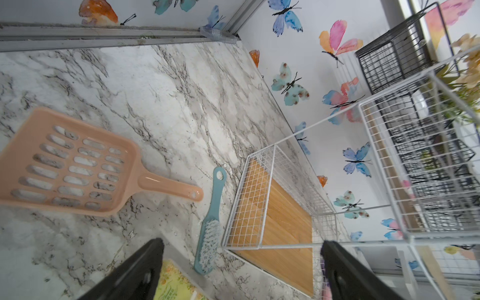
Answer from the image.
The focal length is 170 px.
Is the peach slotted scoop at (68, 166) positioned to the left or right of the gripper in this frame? left
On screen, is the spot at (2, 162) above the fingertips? yes
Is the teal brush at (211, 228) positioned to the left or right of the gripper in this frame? left
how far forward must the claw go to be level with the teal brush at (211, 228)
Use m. 0.125
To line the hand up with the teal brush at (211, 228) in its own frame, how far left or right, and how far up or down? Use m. 0.048 left and 0.131 down
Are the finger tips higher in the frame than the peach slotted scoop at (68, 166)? no
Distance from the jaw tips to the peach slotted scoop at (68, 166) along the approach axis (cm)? 8.3
